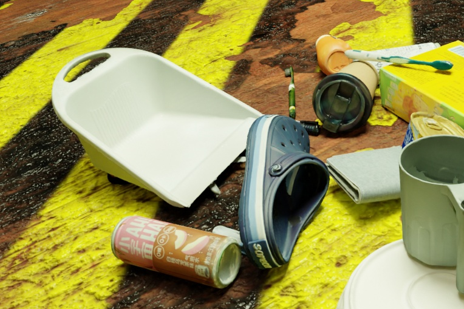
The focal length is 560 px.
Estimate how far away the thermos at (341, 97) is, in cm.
87.4
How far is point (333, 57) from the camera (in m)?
1.01
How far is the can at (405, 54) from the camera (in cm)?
95.6
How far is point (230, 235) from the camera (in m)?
0.66
